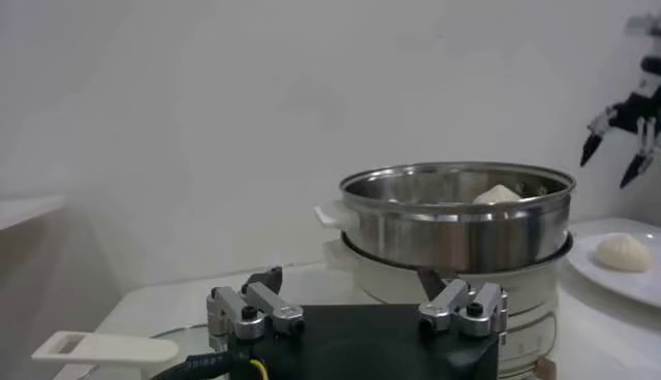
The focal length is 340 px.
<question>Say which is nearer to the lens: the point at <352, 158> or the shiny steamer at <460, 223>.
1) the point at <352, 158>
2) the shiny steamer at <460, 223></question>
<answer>2)</answer>
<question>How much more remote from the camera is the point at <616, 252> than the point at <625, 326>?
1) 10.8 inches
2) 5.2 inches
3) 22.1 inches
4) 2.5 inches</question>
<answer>2)</answer>
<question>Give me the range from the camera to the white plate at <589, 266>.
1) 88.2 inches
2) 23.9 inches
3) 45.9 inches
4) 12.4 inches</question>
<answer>2)</answer>
